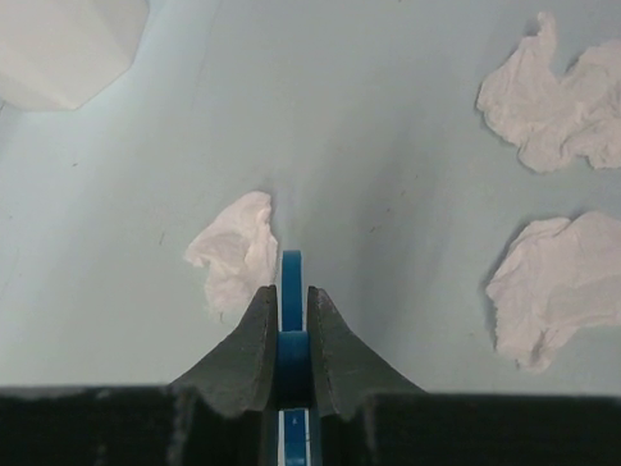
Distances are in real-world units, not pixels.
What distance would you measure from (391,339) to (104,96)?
320mm

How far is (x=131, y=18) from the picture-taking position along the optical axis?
424mm

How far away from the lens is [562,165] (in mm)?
304

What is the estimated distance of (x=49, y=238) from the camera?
1.298ft

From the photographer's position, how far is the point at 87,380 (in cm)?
34.4

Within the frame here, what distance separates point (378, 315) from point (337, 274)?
0.037m

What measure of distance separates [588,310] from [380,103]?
0.187 meters

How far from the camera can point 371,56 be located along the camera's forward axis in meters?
0.371

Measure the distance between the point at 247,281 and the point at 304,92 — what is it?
0.483 feet

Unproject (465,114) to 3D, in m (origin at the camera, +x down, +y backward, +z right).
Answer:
(-0.079, -0.336, 0.103)

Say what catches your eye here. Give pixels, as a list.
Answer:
- brush handle (292, 278)

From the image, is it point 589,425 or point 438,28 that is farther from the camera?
point 438,28

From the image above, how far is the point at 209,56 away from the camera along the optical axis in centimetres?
41.4

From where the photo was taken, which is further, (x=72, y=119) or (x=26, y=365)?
(x=72, y=119)

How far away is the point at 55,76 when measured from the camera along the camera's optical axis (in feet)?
1.299

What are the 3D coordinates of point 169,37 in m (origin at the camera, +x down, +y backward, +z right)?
(-0.170, -0.434, -0.122)

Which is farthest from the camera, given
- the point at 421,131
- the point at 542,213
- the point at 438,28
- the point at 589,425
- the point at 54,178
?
the point at 54,178

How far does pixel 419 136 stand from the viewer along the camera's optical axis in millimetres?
339
